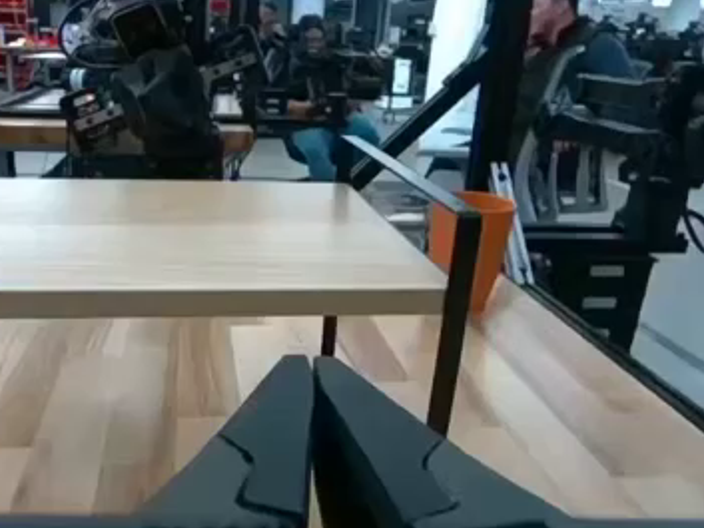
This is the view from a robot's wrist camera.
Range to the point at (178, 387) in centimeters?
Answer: about 46.0 cm
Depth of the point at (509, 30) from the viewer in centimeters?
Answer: about 73.9 cm
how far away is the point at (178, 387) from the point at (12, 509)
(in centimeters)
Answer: about 15.4 cm
